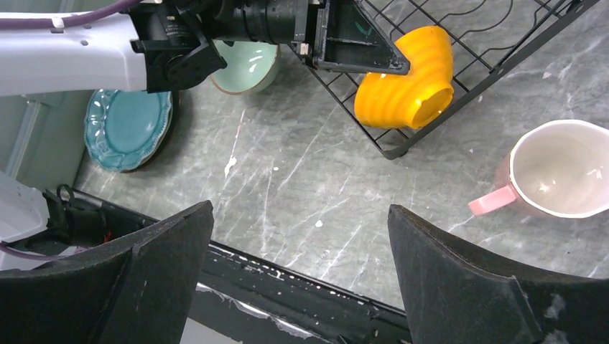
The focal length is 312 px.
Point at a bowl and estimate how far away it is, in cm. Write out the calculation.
Pixel: (406, 86)
Endpoints: (364, 77), (452, 77)
Span in the image = 452 - 364 = 88 px
Real span ≈ 8.6 cm
Distance = focal length · real span / span in the image = 312 · 8.6 / 88 = 30.5 cm
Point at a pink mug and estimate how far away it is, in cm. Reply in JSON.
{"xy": [553, 169], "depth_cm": 33.5}
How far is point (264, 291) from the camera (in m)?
0.448
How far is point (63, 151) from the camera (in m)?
0.582
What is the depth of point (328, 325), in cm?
40.8
